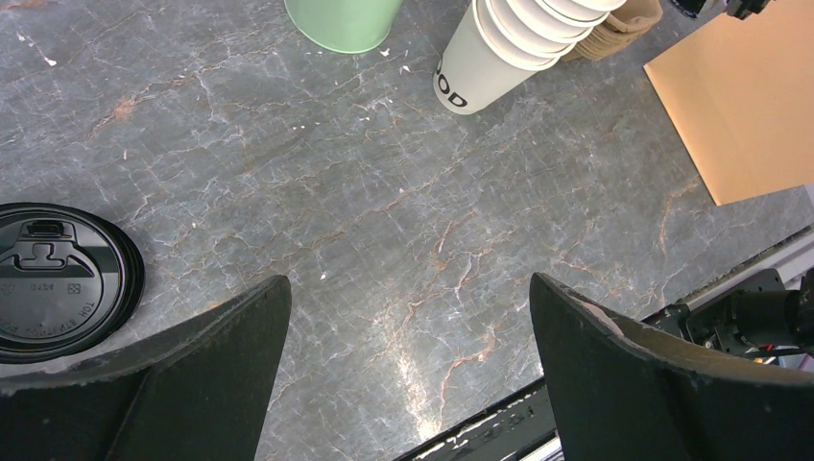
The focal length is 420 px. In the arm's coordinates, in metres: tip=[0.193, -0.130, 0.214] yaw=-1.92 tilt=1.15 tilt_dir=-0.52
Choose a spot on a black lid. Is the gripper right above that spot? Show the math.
Black lid: at (72, 264)
Going straight down, the gripper lands at: (323, 310)
Error right in the image ≈ -0.161 m
Error up in the image ≈ 0.024 m
Image right, in the arm's axes = (cos(yaw), sin(yaw)) = (cos(-1.92), sin(-1.92)) = (-0.342, -0.940)
Image up, in the arm's axes = (-sin(yaw), cos(yaw)) = (0.940, -0.342)
Move = error right × image right + error up × image up = -0.161 × (-0.342, -0.940) + 0.024 × (0.940, -0.342) = (0.078, 0.143) m
Goal = tip + move = (0.193, -0.130) + (0.078, 0.143) = (0.271, 0.013) m
Distance to move = √(0.078² + 0.143²) = 0.163 m
Lined up (within 0.02 m)? 0.163 ≥ 0.02, so no
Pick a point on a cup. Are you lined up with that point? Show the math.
Cup: at (479, 71)
Going straight down, the gripper lands at: (323, 310)
Error right in the image ≈ 0.110 m
Error up in the image ≈ 0.195 m
Image right, in the arm's axes = (cos(yaw), sin(yaw)) = (cos(-1.92), sin(-1.92)) = (-0.342, -0.940)
Image up, in the arm's axes = (-sin(yaw), cos(yaw)) = (0.940, -0.342)
Move = error right × image right + error up × image up = 0.110 × (-0.342, -0.940) + 0.195 × (0.940, -0.342) = (0.146, -0.170) m
Goal = tip + move = (0.193, -0.130) + (0.146, -0.170) = (0.339, -0.300) m
Distance to move = √(0.146² + (-0.170)²) = 0.224 m
Lined up (within 0.02 m)? 0.224 ≥ 0.02, so no
